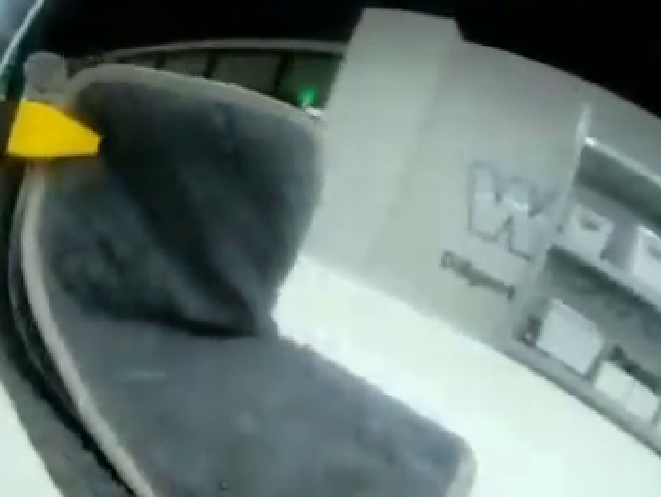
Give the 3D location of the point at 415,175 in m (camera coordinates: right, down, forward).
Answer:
(0.590, -0.514, 2.715)

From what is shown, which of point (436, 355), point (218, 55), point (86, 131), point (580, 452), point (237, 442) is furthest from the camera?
point (218, 55)

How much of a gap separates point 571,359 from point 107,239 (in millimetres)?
2279

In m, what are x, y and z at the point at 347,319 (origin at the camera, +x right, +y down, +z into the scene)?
(0.023, 0.092, 0.524)

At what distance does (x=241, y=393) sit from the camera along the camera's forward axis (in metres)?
0.17

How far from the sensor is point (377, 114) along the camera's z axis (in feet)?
8.67

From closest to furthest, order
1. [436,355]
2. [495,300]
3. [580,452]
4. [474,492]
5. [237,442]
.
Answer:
[237,442] → [474,492] → [580,452] → [436,355] → [495,300]

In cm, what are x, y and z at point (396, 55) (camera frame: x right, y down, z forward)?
(51.5, -138.4, 262.8)

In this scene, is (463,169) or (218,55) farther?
(218,55)

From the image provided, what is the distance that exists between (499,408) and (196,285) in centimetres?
37.6

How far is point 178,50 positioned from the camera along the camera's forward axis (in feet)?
14.54

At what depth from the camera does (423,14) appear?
8.463ft

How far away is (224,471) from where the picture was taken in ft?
0.39

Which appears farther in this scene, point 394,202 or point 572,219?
point 394,202

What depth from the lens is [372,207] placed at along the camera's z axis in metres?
2.61

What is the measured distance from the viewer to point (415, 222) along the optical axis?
268.1 centimetres

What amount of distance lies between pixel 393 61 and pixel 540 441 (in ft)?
9.02

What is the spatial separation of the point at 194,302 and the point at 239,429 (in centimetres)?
9.4

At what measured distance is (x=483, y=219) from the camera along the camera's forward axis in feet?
8.23

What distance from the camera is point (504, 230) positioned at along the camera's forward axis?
2448mm

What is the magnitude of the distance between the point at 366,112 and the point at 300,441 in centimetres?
273.4

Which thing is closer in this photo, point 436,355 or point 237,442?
point 237,442

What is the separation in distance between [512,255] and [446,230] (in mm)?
464
